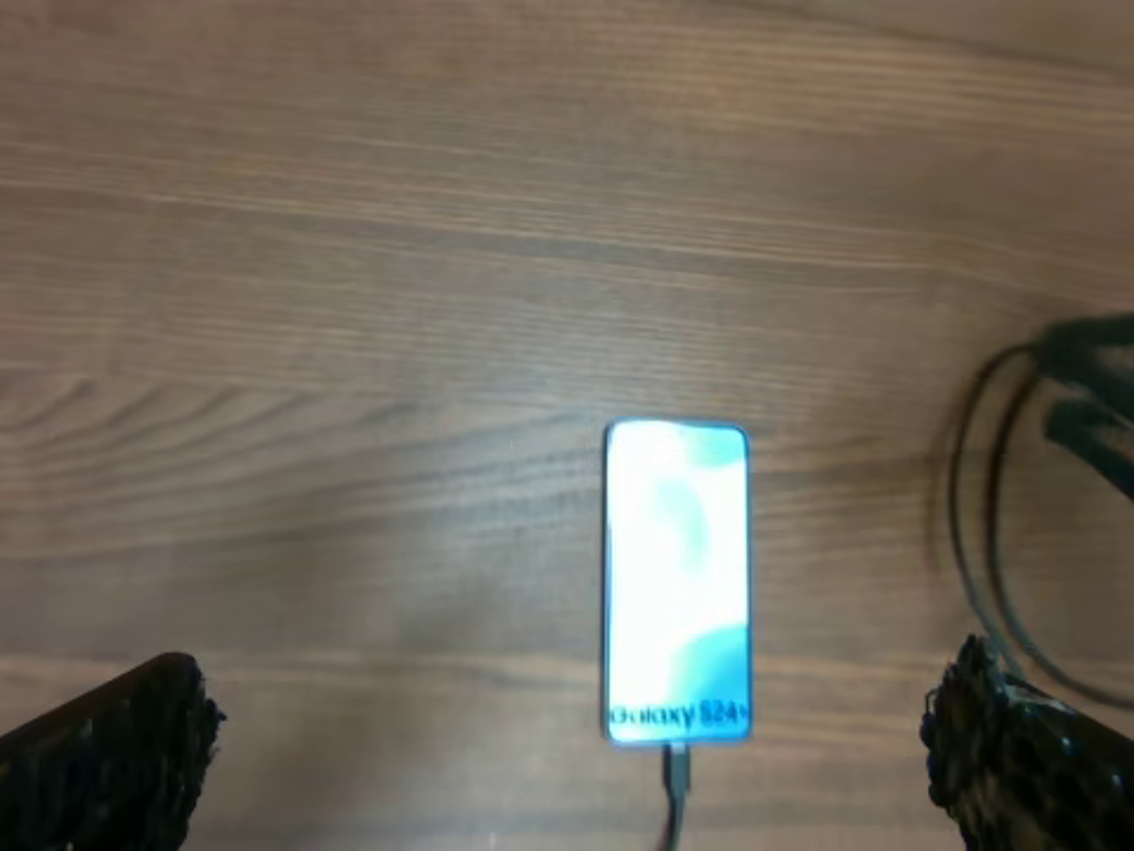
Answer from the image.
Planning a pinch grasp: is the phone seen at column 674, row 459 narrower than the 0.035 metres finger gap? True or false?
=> False.
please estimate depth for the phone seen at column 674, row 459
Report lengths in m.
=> 0.392 metres.
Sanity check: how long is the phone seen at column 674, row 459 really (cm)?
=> 15.7 centimetres.
